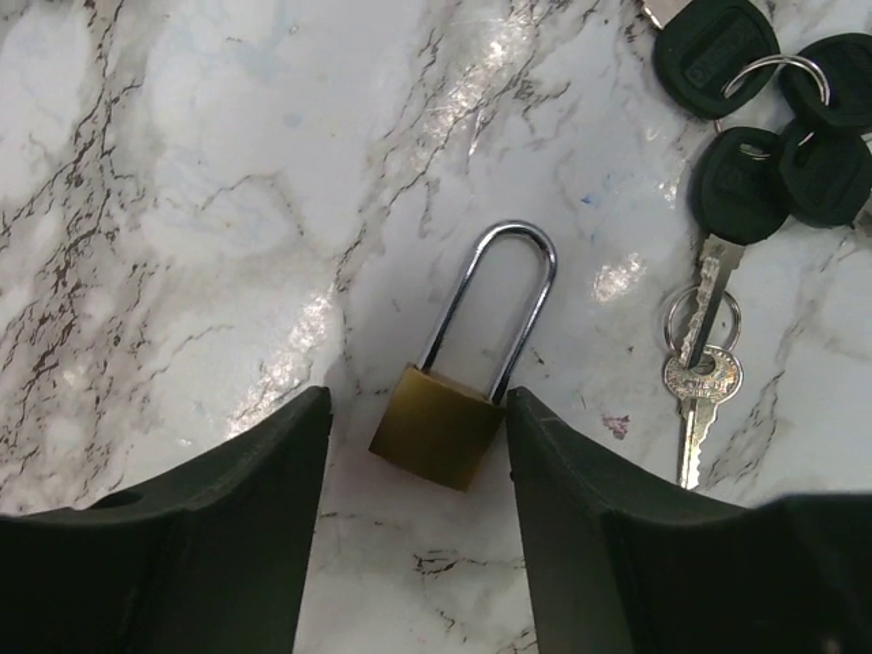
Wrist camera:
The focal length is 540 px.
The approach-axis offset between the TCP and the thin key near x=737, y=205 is 1.3 inches.
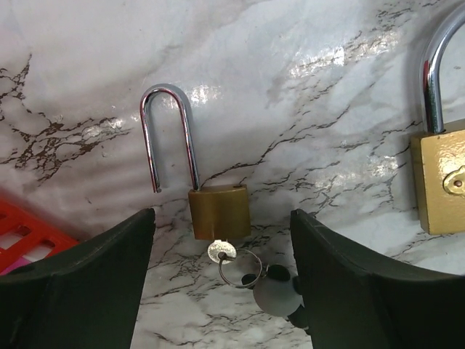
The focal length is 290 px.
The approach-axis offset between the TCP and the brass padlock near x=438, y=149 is 0.3 inches.
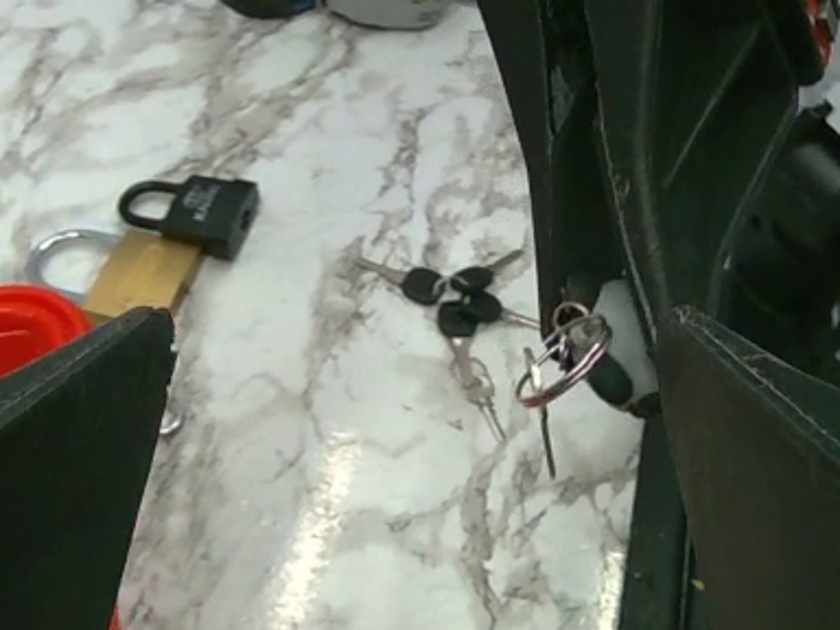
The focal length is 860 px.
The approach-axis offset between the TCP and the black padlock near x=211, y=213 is 11.1 inches.
